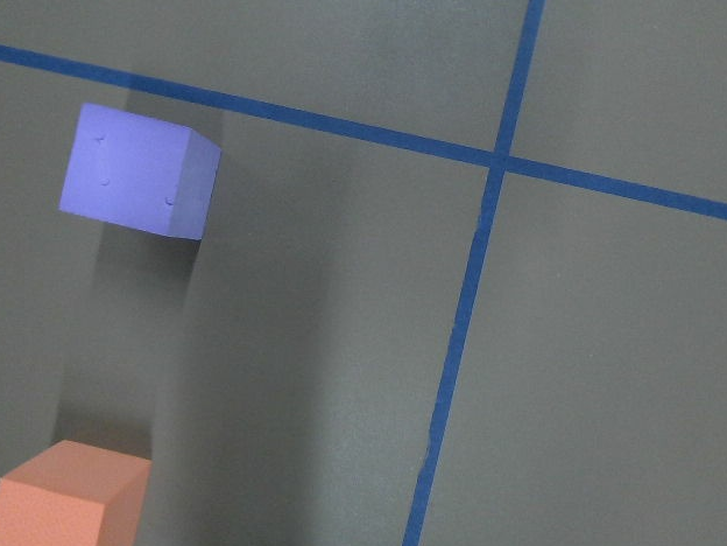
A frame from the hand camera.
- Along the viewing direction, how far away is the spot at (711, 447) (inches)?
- The spot at (711, 447) sits about 13.8 in away.
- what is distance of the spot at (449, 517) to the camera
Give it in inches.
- I'd estimate 14.0 in.
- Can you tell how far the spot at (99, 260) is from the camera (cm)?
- Its depth is about 35.2 cm.
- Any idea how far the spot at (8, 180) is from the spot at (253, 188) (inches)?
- 6.4 in or so.
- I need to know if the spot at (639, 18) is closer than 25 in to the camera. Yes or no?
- Yes.
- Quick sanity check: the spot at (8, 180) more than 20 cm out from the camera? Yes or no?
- Yes.
